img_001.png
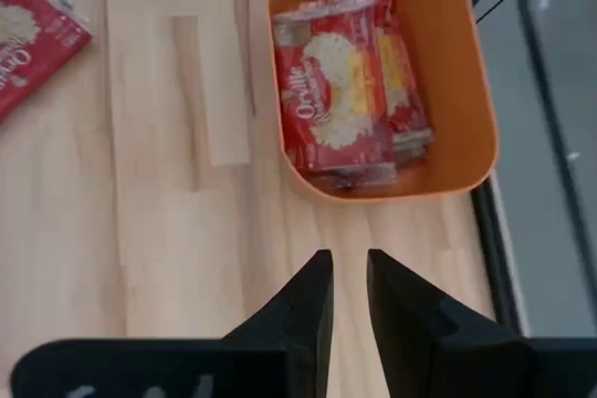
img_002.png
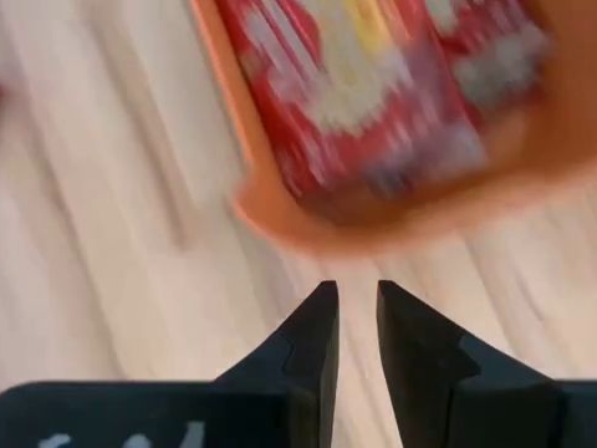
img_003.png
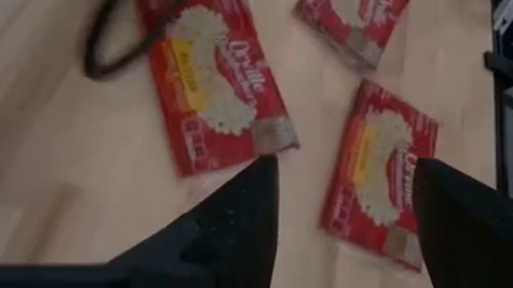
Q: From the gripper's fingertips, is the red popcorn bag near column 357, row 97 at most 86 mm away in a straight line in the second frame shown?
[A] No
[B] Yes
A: A
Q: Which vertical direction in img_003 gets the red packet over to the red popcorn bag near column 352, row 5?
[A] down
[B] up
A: B
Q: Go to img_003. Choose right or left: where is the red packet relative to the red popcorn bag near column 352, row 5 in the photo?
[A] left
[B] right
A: A
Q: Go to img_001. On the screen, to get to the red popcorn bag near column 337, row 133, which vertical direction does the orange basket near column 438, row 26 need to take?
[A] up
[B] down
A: B
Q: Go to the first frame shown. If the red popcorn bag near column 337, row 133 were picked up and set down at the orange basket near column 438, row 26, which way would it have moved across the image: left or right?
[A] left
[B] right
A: B
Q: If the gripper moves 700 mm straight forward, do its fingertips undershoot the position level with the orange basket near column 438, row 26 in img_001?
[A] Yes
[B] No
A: B
